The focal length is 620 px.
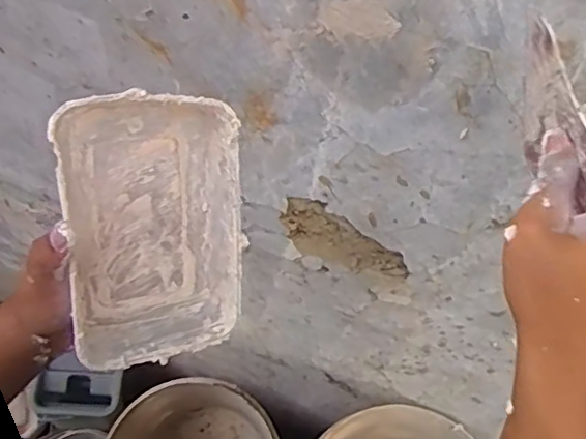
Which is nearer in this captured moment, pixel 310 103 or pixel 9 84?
pixel 310 103

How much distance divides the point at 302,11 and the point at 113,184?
16.9cm

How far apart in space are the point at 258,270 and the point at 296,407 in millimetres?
532

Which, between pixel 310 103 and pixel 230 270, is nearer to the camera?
pixel 230 270

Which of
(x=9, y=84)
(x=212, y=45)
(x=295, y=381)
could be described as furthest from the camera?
(x=295, y=381)

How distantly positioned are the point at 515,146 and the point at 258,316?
555 mm

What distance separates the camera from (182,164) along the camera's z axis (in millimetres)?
420

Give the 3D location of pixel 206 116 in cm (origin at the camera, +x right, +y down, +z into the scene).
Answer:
(-5.7, -6.8, 41.2)

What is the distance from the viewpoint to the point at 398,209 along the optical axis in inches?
22.18

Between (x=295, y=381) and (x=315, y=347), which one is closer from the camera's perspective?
(x=315, y=347)

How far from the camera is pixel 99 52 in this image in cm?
53.5

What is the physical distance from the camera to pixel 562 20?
350mm

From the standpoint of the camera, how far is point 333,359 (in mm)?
934

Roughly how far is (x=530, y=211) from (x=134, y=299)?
267mm

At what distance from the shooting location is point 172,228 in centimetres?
43.2

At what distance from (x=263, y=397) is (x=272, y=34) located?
963 millimetres

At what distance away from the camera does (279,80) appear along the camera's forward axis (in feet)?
1.569

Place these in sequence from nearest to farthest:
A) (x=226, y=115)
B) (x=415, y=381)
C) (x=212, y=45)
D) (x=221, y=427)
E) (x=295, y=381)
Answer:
1. (x=226, y=115)
2. (x=212, y=45)
3. (x=415, y=381)
4. (x=295, y=381)
5. (x=221, y=427)

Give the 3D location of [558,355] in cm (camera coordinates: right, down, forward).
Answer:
(12.9, 6.6, 30.3)

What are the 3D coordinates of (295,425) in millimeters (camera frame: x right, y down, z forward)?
(6, 437, 1325)

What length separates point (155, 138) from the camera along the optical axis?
0.405 metres

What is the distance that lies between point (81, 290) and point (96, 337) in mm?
34

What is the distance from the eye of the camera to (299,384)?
1098 millimetres
